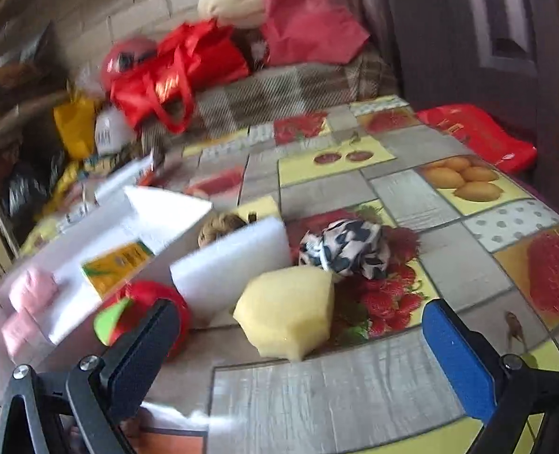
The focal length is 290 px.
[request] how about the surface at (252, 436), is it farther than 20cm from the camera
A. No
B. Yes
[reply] A.
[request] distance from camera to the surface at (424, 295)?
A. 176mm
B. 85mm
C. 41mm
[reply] A.
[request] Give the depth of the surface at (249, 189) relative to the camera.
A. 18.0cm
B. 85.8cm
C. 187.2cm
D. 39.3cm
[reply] D.
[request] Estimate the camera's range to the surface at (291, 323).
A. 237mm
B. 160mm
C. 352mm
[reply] B.
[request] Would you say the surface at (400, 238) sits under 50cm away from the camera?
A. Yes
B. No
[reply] A.
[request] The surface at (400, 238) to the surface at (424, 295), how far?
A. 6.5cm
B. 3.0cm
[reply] A.
